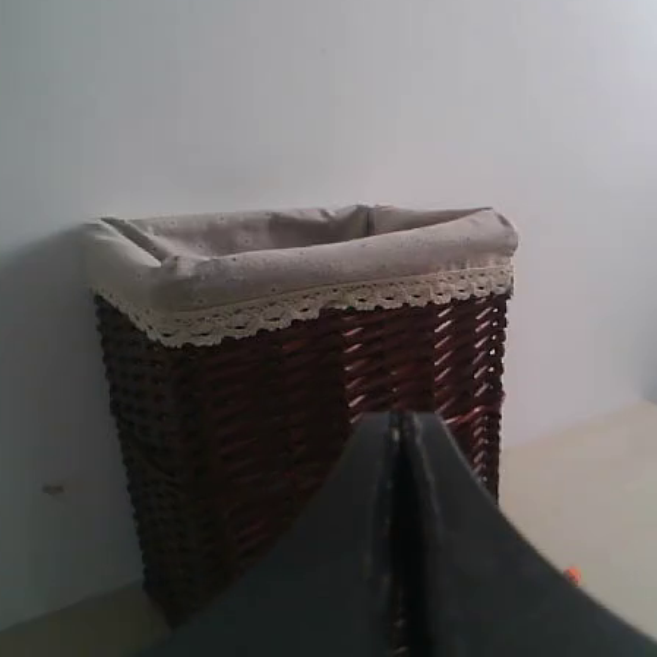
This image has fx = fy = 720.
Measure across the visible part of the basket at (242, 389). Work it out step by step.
Actual size ≈ 33.8 cm
Edge pixels: (115, 423), (501, 403)
Apparent size = √((501 - 115)² + (423 - 403)²) = 387 px
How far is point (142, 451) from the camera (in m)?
0.58
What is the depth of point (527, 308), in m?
0.97
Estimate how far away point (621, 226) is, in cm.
105.3
